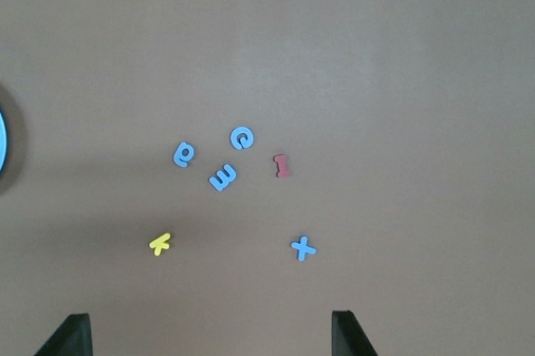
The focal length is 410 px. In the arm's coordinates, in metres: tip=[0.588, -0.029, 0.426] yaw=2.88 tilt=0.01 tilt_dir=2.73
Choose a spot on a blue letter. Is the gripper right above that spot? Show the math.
Blue letter: at (221, 179)
Spot straight below the gripper: (225, 176)
Error right in the image ≈ -0.006 m
Error up in the image ≈ -0.003 m
Image right, in the arm's axes = (cos(yaw), sin(yaw)) = (cos(2.88), sin(2.88)) = (-0.966, 0.259)
Image up, in the arm's axes = (-sin(yaw), cos(yaw)) = (-0.259, -0.966)
Move = error right * image right + error up * image up = -0.006 * (-0.966, 0.259) + (-0.003) * (-0.259, -0.966) = (0.007, 0.001) m
Target = tip + move = (0.588, -0.029) + (0.007, 0.001) = (0.595, -0.028) m
Length of the move = sqrt(0.007^2 + 0.001^2) = 0.007 m
Lined up (within 0.02 m)? 0.007 < 0.02, so yes
